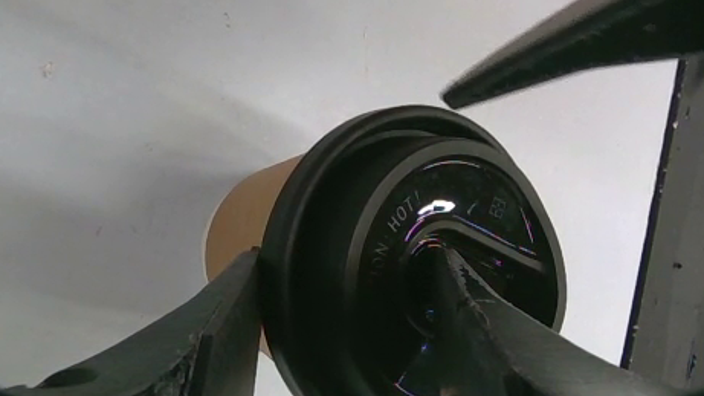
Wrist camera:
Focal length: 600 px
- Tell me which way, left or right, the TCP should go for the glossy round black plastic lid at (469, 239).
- Right.
